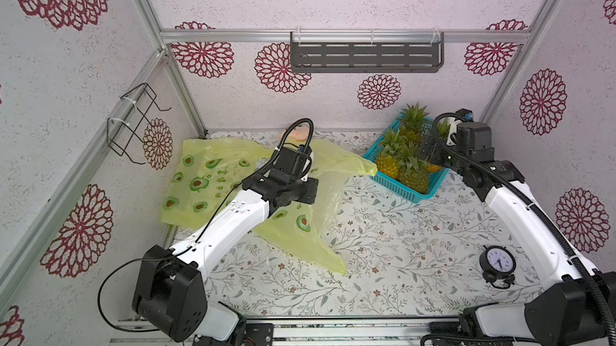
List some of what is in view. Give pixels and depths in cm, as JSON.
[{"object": "small black alarm clock", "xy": [496, 263], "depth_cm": 85.8}]
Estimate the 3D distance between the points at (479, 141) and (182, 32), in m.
0.918
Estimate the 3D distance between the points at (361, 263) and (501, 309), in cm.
39.2
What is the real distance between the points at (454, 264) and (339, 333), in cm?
39.3
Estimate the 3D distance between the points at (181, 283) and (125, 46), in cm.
72.5
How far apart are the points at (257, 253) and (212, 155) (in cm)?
44.8
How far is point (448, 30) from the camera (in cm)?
94.3
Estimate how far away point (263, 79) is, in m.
1.100
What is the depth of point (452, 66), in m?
1.061
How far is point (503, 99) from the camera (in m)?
1.126
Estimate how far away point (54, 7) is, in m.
0.599
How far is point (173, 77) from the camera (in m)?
1.037
